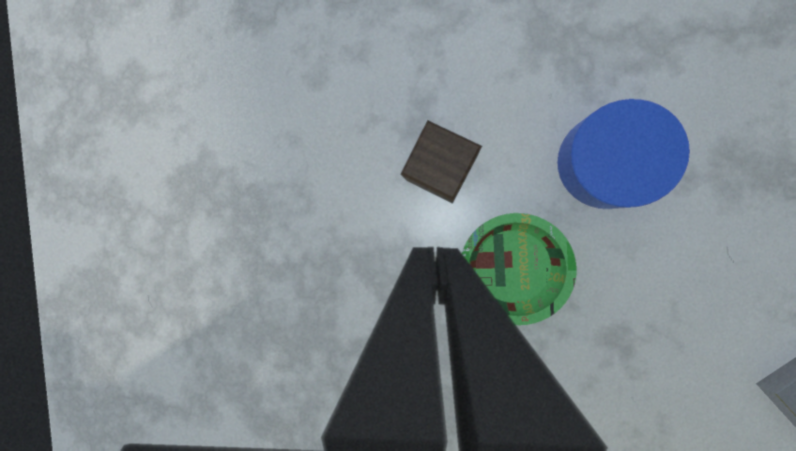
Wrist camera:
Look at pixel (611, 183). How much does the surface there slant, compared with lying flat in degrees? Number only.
0
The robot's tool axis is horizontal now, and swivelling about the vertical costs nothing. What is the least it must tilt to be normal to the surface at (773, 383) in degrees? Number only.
0
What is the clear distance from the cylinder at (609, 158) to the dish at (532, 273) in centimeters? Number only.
2
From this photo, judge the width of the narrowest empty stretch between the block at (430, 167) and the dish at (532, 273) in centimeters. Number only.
2
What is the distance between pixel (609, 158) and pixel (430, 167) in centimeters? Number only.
8
